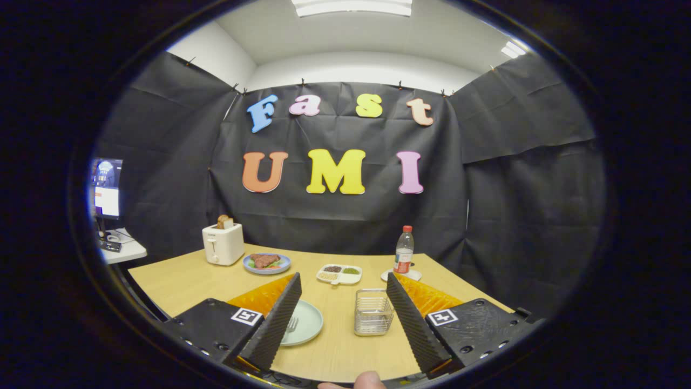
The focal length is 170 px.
How do the white toaster @ x=223, y=243 and the pale green plate @ x=306, y=323 compare, which is closer to the camera?
=> the pale green plate
Range to the red-capped bottle @ x=404, y=250, in cm?
=> 52.9 cm
Give the depth of the surface at x=222, y=276 relative to the camera. In cm, please.
=> 41.4 cm
Checking: how far is the pale green plate @ x=306, y=323 from the surface at x=386, y=238, in cm?
=> 78.1 cm
Please report the distance between the lens and the surface at x=439, y=149. In cm, please.
=> 103.2 cm
Could you estimate how far the surface at x=392, y=195 is from the camera, in cm?
=> 100.9 cm
Guess how far the surface at x=435, y=173 is from the lens. In cm, please.
=> 102.3 cm
Tell me the distance from the viewpoint to the surface at x=317, y=111. In cm, please.
=> 106.1 cm
